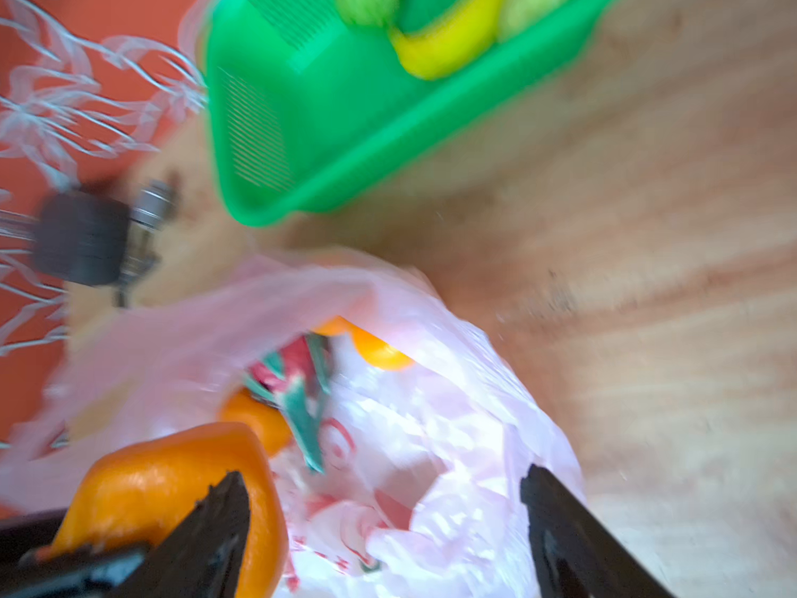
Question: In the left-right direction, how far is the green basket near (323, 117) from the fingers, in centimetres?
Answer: For the green basket near (323, 117): 7.0 centimetres left.

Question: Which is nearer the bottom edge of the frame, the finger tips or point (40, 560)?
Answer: Point (40, 560) is closer to the bottom edge than the finger tips.

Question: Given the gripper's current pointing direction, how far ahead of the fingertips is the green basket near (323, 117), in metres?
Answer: I'd say 0.395 metres.

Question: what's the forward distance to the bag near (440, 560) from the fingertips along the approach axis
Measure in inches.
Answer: 2.6 inches.

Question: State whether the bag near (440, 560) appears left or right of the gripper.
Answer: Right, no doubt.

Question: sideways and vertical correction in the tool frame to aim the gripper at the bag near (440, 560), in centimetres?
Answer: Move 3.5 centimetres right and 16.2 centimetres down.

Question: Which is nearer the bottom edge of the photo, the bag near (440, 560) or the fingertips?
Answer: The bag near (440, 560) is closer to the bottom edge than the fingertips.

